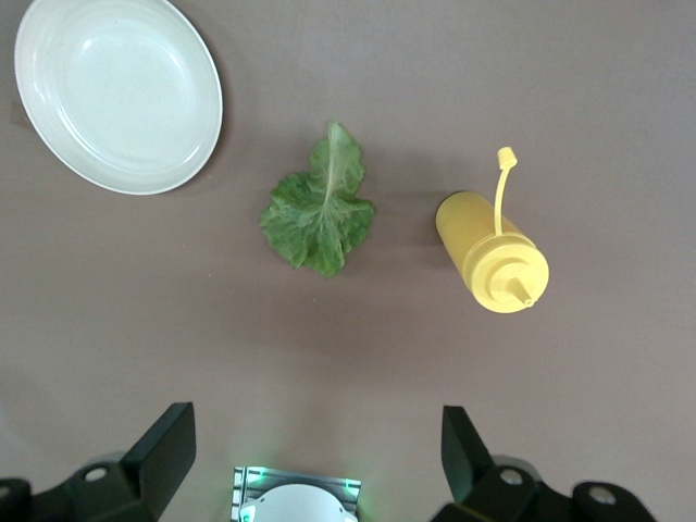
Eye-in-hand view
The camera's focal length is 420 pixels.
> How far must I translate sideways so my jaws align with the yellow squeeze bottle? Measure in m.
Right: 0.130 m
> What distance is the lettuce leaf from the robot's fingertips? Measure in m.
Around 0.323 m
> How much more must the gripper move forward for its fingers to be level with the yellow squeeze bottle? Measure in m.
Around 0.162 m
